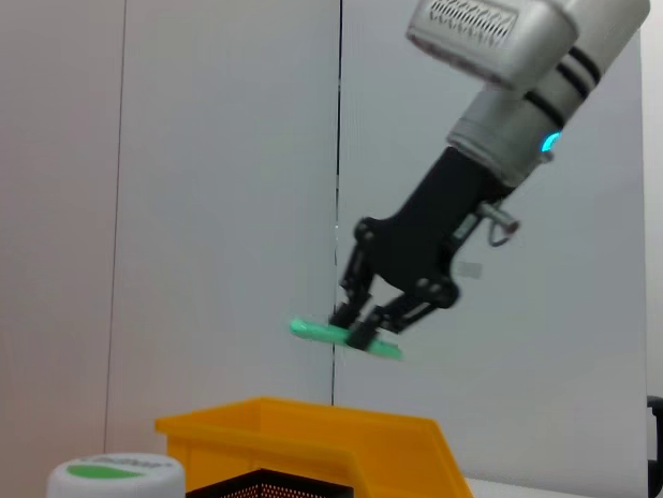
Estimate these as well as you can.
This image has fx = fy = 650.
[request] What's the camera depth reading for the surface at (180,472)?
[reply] 161 mm
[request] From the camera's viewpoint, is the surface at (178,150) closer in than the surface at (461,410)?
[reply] Yep
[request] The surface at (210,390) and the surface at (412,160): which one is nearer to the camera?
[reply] The surface at (210,390)
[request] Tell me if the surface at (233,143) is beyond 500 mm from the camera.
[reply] Yep
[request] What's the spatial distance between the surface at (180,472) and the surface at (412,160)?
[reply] 793 mm
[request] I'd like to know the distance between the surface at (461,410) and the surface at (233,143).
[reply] 454 mm
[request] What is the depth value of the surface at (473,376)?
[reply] 863 mm
